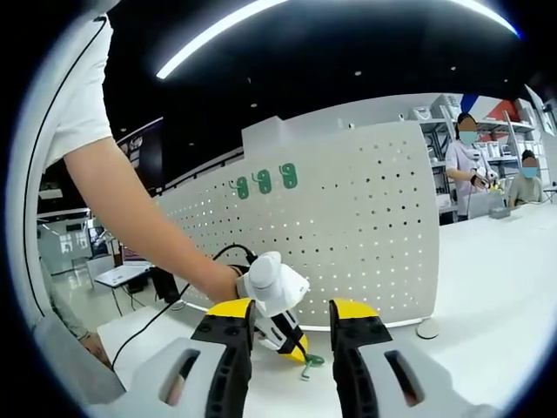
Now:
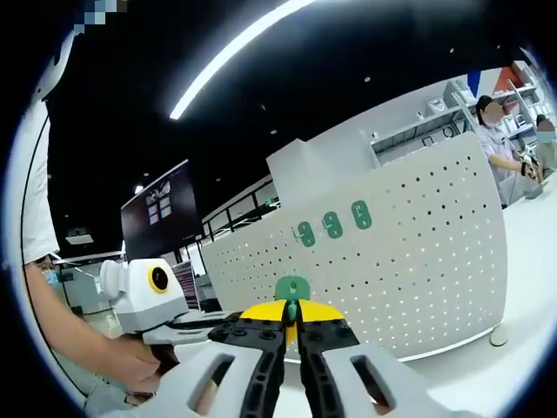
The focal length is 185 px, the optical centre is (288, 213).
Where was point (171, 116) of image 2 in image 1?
[158, 74]
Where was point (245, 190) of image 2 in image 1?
[216, 158]
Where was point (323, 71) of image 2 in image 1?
[316, 57]
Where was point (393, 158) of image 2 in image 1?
hidden
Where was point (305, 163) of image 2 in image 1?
[278, 140]
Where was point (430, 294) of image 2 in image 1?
[348, 263]
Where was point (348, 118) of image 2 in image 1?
[330, 106]
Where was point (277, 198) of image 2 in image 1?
hidden
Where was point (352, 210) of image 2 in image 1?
[281, 170]
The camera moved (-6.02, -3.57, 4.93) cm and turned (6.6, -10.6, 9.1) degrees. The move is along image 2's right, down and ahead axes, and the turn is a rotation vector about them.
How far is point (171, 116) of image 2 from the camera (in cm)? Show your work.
Same point in image 1: (158, 74)
Lens distortion: too large to triangulate
Estimated depth ≈ 143.0 cm
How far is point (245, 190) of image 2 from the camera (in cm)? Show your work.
Same point in image 1: (216, 158)
Lens distortion: too large to triangulate
Estimated depth ≈ 427.3 cm
